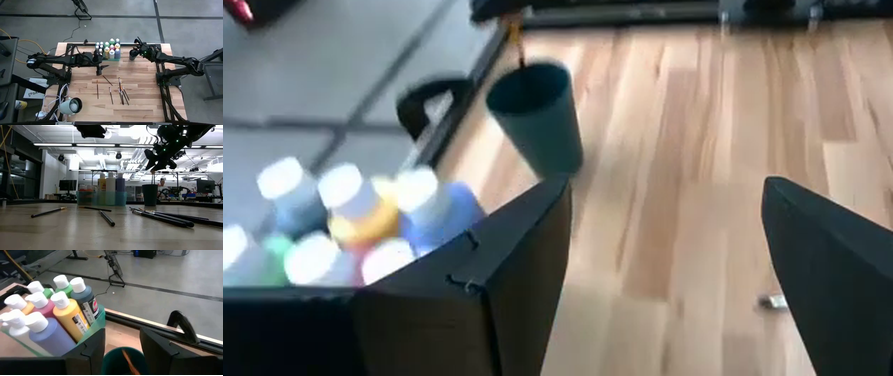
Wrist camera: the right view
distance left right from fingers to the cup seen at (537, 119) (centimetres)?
8.9 cm left

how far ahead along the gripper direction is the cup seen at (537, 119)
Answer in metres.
0.279 m

